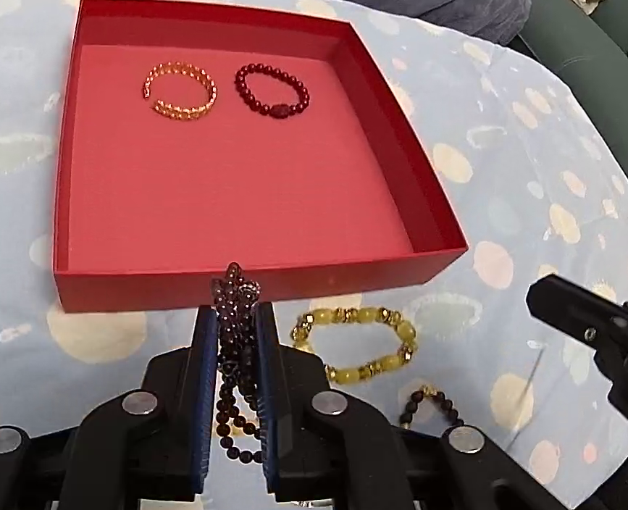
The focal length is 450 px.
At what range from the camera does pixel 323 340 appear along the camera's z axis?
267 millimetres

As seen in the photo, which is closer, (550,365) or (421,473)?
(421,473)

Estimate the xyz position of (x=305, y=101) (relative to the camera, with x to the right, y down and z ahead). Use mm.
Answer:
(-5, -127, 357)

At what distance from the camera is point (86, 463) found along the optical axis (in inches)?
2.31

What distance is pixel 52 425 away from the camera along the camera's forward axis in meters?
0.184

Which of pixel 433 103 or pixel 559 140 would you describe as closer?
pixel 433 103

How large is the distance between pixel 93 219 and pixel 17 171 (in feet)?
0.215

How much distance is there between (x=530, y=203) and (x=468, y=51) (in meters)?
0.267

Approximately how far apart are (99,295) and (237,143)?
16.1 cm

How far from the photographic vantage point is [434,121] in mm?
429

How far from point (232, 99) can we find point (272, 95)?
0.037 meters

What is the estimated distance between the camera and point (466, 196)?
1.267 ft

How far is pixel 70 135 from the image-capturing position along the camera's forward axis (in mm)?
242

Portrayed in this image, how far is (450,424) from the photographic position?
27.2cm

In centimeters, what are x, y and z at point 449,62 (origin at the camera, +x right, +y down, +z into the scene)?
(18.2, -23.7, 51.6)

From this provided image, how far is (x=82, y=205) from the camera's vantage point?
24.4 centimetres

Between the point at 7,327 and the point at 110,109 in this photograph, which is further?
the point at 110,109
